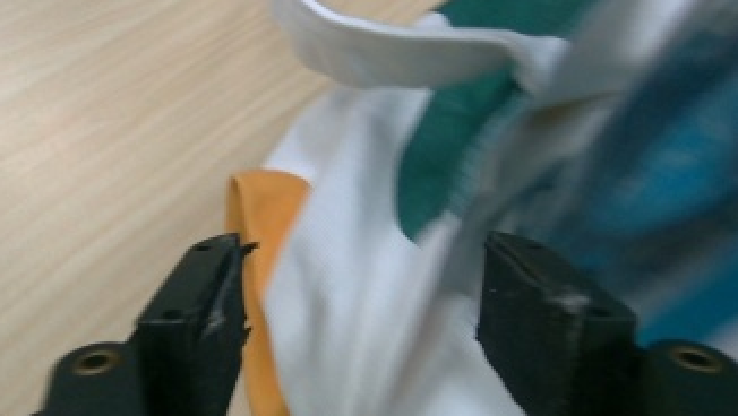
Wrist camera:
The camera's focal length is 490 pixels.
distance the point at (118, 62) to the point at (150, 132) (inches)	2.5
distance the point at (243, 59) to the point at (170, 304) (inches)	9.4
distance the point at (288, 55) to the point at (653, 392) (inches)	10.4
the point at (150, 132) camera range (inches)	9.9
the point at (288, 55) range from camera (inches)	11.3
distance from camera to the point at (170, 304) (inches)	2.8
farther of the point at (589, 396) and the point at (243, 59)	point at (243, 59)
